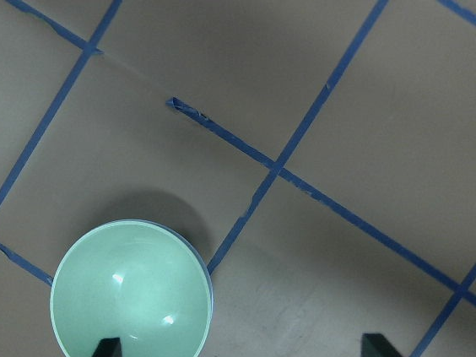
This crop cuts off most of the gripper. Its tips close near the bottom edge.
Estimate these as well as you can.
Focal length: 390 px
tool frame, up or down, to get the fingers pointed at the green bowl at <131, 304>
down
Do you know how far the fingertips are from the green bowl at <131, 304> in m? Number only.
0.282
